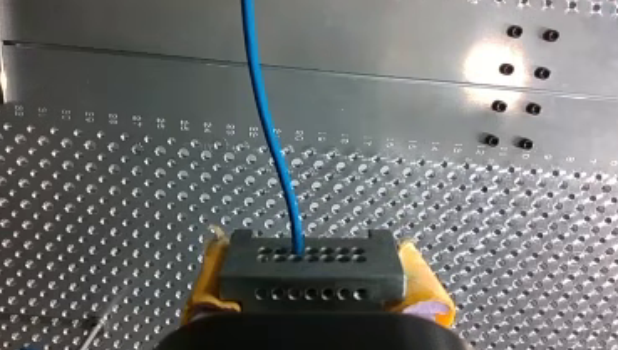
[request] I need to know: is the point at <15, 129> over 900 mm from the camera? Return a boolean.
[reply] False
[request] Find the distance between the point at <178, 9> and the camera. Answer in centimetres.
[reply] Somewhere near 40.8 cm.
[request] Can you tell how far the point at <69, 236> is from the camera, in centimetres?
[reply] I'd estimate 46.2 cm.
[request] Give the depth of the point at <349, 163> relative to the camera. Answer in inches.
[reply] Approximately 17.6 in.
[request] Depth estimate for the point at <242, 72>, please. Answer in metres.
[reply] About 0.423 m.
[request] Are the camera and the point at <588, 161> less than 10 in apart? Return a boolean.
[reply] False
